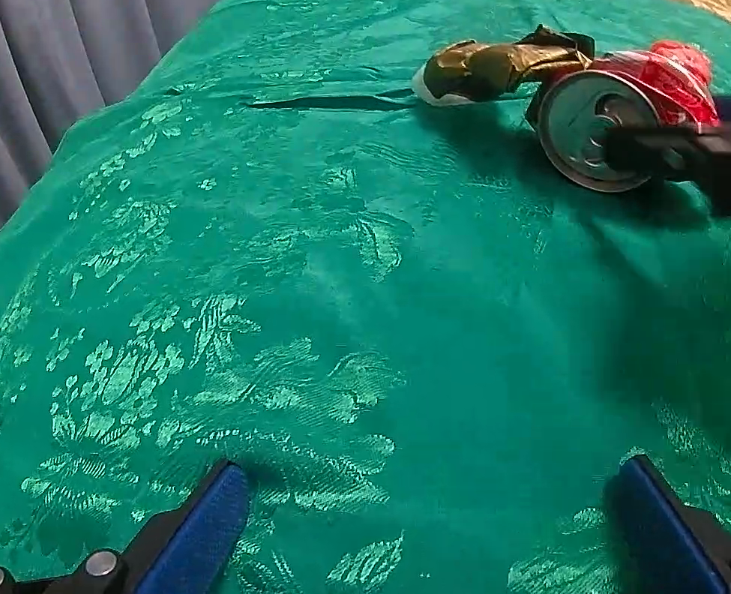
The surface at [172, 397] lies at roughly 13.4 cm from the camera.
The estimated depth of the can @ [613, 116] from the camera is 15.1 cm.
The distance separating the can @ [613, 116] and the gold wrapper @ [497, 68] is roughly 5.3 cm.
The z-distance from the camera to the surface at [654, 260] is 14.9 cm.
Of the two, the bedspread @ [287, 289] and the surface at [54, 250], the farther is the surface at [54, 250].
